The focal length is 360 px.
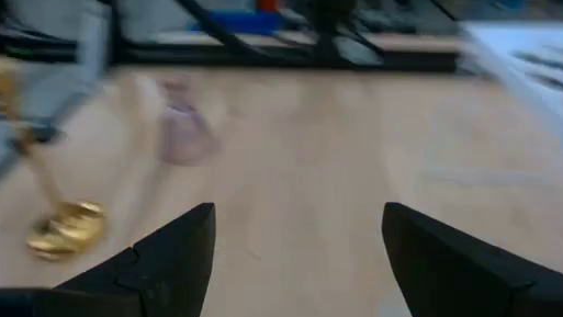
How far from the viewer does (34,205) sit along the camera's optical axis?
0.341 meters

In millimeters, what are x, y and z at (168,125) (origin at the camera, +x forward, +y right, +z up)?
(392, -127, 37)

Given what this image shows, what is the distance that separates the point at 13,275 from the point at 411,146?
42.2 centimetres

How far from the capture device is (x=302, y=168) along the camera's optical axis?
39.7cm

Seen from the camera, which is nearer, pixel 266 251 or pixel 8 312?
pixel 8 312

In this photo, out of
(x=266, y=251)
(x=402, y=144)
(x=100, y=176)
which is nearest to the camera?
(x=266, y=251)

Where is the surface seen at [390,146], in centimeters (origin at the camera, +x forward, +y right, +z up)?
(43.5, 13.0, 1.5)

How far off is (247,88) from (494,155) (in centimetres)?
34.6

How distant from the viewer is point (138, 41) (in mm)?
648

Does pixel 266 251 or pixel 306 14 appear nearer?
pixel 266 251

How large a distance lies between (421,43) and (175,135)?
1.676 ft

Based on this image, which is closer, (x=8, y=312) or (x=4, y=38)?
(x=8, y=312)

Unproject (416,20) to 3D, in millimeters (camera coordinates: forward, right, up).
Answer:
(2079, 778, 801)

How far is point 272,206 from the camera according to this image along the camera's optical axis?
349 mm

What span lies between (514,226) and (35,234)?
1.435ft

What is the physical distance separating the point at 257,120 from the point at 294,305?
268mm

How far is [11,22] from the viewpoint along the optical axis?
616 mm

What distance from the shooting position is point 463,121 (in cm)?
48.3

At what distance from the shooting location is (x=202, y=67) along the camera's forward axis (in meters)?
0.616

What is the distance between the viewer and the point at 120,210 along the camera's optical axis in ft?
1.115

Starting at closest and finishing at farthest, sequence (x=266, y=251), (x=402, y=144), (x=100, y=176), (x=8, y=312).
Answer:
(x=8, y=312)
(x=266, y=251)
(x=100, y=176)
(x=402, y=144)

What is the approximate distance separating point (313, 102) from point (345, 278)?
291 mm

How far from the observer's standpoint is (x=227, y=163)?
1.318 ft
